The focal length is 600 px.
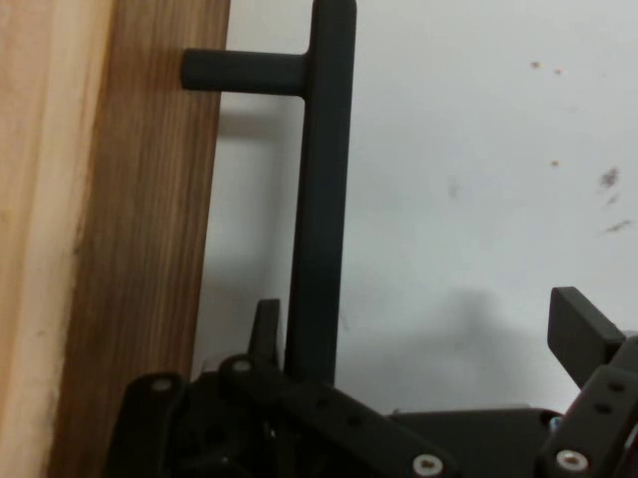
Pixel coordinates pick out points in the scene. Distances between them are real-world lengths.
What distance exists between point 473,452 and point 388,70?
7.10 inches

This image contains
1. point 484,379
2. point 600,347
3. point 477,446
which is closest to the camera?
point 477,446

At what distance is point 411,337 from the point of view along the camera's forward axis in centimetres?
22.8

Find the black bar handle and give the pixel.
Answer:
[325,199]

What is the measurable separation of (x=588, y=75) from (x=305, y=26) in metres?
0.120

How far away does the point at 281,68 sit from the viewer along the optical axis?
191 mm

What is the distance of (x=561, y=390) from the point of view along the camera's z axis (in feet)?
0.742

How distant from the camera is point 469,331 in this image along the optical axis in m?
0.228

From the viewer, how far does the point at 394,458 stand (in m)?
0.095

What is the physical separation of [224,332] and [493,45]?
0.161 m

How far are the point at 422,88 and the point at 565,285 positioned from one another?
0.097 meters

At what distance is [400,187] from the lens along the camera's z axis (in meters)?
0.240

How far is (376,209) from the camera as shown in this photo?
23.9 cm

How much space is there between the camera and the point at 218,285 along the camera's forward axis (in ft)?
0.763

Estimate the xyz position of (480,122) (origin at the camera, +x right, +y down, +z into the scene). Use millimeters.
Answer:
(66, -48, 247)

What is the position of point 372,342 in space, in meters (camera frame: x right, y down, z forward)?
(0.020, 0.039, 0.227)

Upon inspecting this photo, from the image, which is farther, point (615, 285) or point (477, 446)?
point (615, 285)

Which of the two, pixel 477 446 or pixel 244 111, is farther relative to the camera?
pixel 244 111
